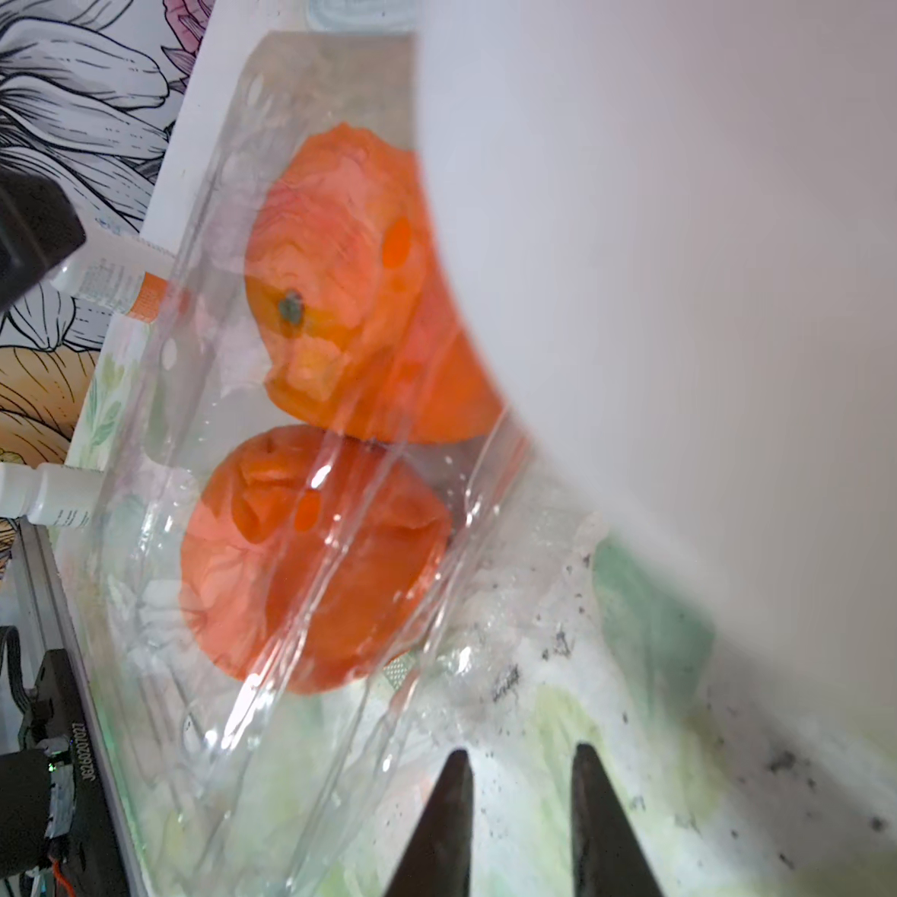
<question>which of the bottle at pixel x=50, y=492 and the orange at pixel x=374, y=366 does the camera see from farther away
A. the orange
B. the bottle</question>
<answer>B</answer>
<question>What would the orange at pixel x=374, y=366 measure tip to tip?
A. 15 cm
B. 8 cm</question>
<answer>B</answer>
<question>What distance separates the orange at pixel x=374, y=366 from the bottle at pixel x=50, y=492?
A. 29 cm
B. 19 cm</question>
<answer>A</answer>
